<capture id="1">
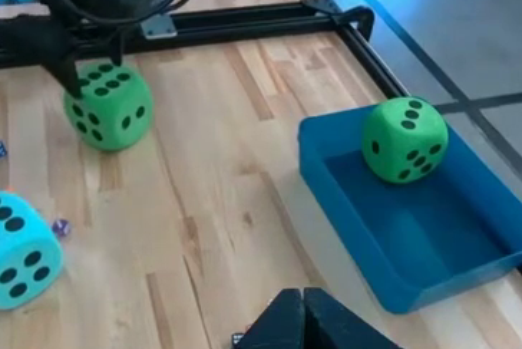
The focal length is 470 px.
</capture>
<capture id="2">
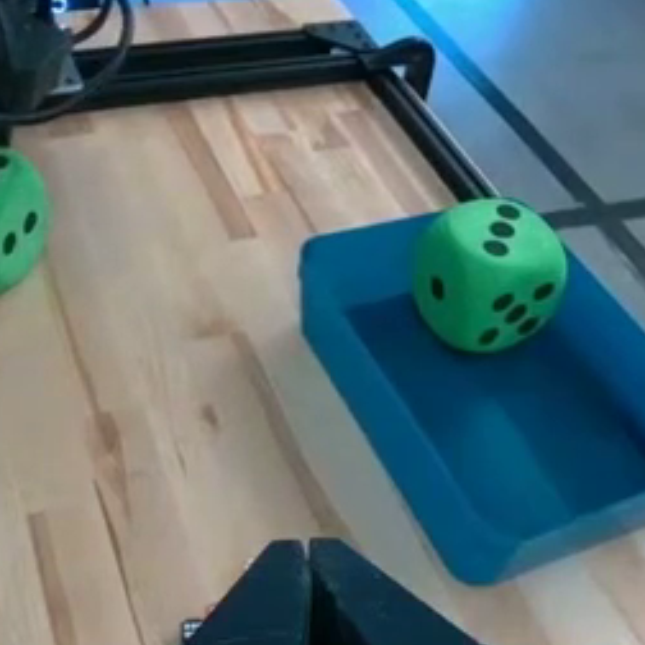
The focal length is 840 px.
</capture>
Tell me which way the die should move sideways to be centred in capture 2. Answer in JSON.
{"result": "left"}
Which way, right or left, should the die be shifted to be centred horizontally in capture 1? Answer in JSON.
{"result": "left"}
